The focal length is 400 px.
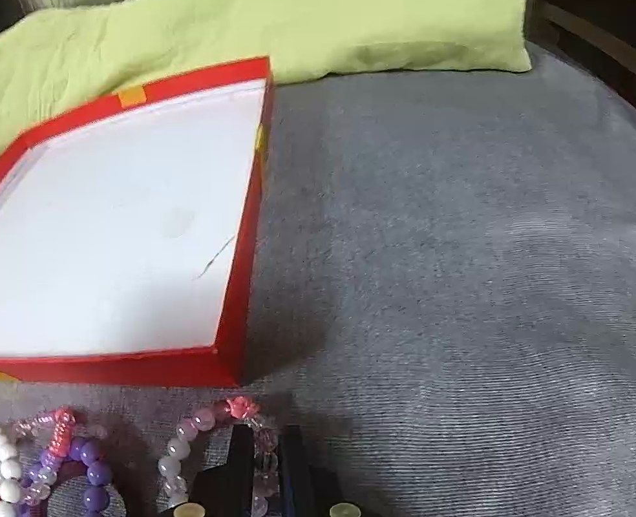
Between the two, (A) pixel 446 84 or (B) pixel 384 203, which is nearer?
(B) pixel 384 203

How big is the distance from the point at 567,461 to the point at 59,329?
0.754 feet

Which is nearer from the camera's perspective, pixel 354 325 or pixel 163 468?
pixel 163 468

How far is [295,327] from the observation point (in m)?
0.158

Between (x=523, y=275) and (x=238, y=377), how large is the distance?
0.136 meters

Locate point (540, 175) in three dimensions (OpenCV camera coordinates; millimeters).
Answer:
(142, -58, 223)

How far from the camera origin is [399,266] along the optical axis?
6.97 inches

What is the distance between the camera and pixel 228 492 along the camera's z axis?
7.4 centimetres

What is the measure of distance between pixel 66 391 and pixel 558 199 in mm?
281

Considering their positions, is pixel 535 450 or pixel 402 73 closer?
pixel 535 450

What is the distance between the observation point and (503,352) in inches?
5.69

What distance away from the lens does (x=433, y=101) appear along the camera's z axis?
29.0cm

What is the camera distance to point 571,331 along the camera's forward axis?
0.149 meters

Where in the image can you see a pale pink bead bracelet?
[184, 459]

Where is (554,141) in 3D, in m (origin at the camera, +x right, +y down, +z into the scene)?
(0.178, -0.095, 0.252)

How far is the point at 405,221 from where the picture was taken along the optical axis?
0.647 feet

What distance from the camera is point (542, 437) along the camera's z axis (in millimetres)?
119

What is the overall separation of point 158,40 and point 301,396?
1.155 ft
